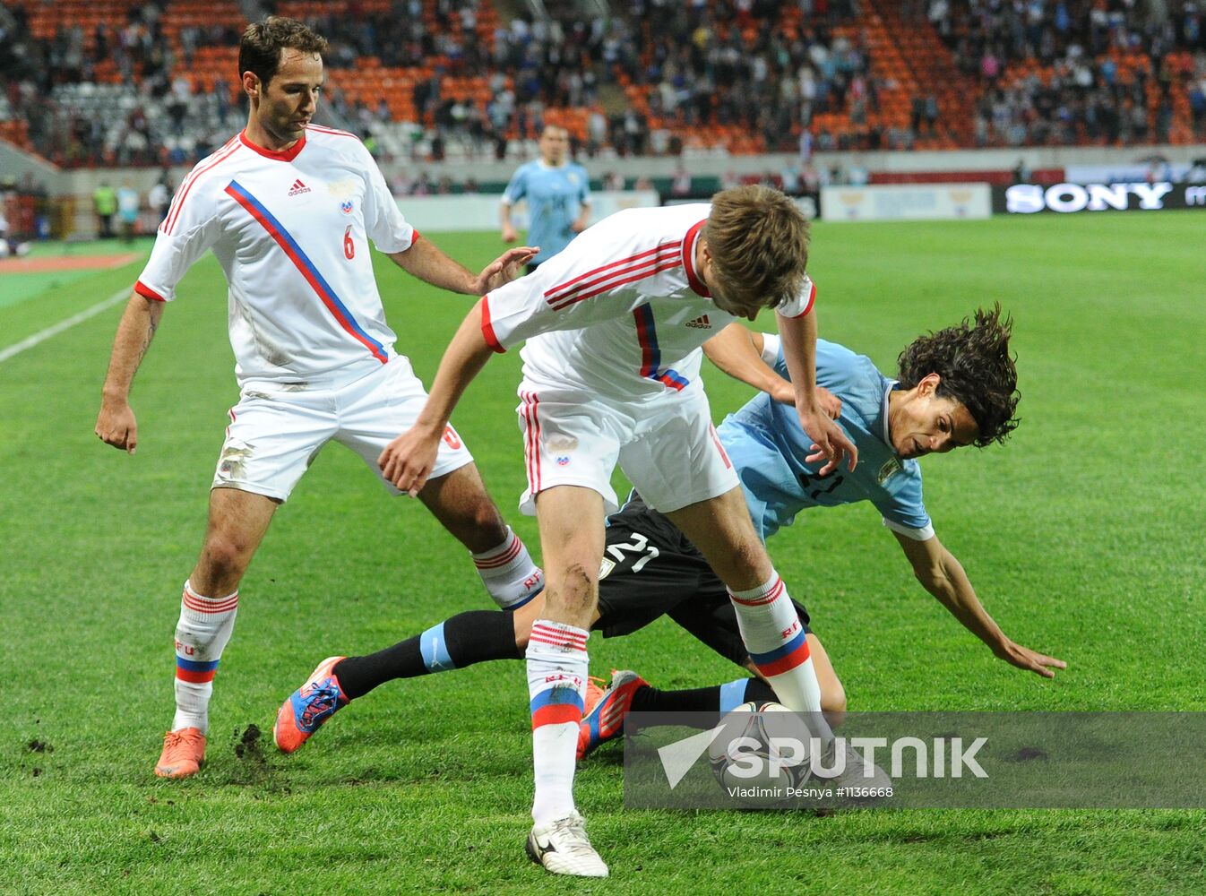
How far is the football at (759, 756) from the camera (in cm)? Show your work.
Edges: (707, 750), (807, 750)
Physical size ≈ 28.8 cm
Apparent size = 807 - 707 = 100 px
Focal length ≈ 2700 px
Distance from the camera = focal length * physical size / apparent size = 2700 * 28.8 / 100 = 777.6 cm
